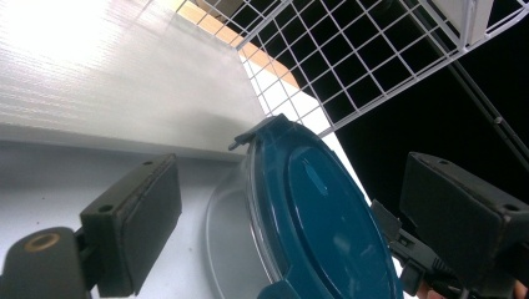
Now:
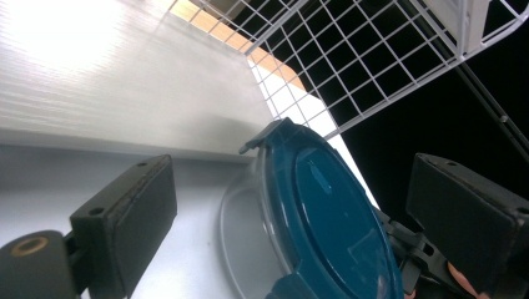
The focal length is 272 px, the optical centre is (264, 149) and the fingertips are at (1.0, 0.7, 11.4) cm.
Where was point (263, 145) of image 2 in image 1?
[254, 141]
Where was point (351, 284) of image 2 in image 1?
[345, 293]
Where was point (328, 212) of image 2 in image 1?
[323, 213]
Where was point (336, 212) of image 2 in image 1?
[332, 215]
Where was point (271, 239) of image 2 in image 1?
[259, 246]
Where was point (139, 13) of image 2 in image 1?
[125, 1]
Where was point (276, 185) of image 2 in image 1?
[266, 185]
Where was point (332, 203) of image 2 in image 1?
[328, 206]
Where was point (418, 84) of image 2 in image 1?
[418, 78]
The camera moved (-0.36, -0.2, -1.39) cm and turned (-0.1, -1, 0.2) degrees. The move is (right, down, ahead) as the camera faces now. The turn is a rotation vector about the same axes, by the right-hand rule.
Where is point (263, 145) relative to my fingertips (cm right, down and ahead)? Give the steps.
In image 1: (254, 141)
Lens distortion: small
Corrected for the turn = (254, 141) rotated by (0.1, 1, -0.2) degrees = (259, 141)
Disparity in x = 259 - 263 = -4 px, too small to triangulate
Depth ≈ 16.3 cm
Right of the camera = (x - centre x) × depth / focal length = (263 - 264) × 16.3 / 272 = -0.1 cm
Down from the camera = (y - centre y) × depth / focal length = (145 - 149) × 16.3 / 272 = -0.2 cm
Offset = (right, down, depth) - fingertips = (-0.1, -0.2, 16.3) - (1.0, 0.7, 11.4) = (-1.1, -0.9, 4.9) cm
Between the fingers? no
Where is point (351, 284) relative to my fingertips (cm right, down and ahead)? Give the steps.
In image 1: (345, 293)
Lens distortion: small
Corrected for the turn = (345, 293) rotated by (0.1, 1, -0.2) degrees = (351, 293)
Disparity in y = 293 - 284 = 9 px, too small to triangulate
Depth ≈ 14.2 cm
Right of the camera = (x - centre x) × depth / focal length = (351 - 264) × 14.2 / 272 = 4.5 cm
Down from the camera = (y - centre y) × depth / focal length = (284 - 149) × 14.2 / 272 = 7.0 cm
Offset = (right, down, depth) - fingertips = (4.5, 7.0, 14.2) - (1.0, 0.7, 11.4) = (3.5, 6.3, 2.8) cm
Between the fingers? no
